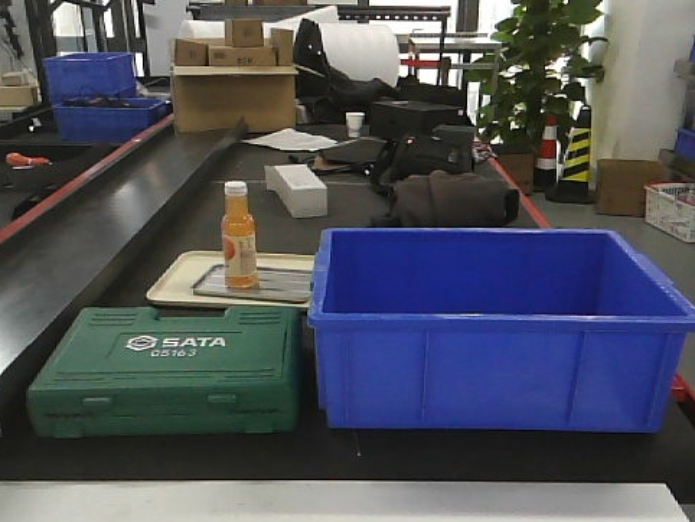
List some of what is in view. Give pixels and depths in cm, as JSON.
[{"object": "large blue plastic bin", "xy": [433, 330], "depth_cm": 86.3}, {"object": "orange juice bottle", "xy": [238, 237], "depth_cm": 131.7}, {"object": "grey metal tray", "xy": [274, 283], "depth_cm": 138.7}, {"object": "orange handled tool", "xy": [19, 160], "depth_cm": 275.2}, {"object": "blue crate on conveyor", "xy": [84, 120], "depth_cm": 314.4}, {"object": "white rectangular box", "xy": [303, 195], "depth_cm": 176.9}]
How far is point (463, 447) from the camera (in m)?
0.93
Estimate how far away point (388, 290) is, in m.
1.20
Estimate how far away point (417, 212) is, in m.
1.56
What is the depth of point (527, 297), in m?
1.19
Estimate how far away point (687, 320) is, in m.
0.85
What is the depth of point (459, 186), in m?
1.61
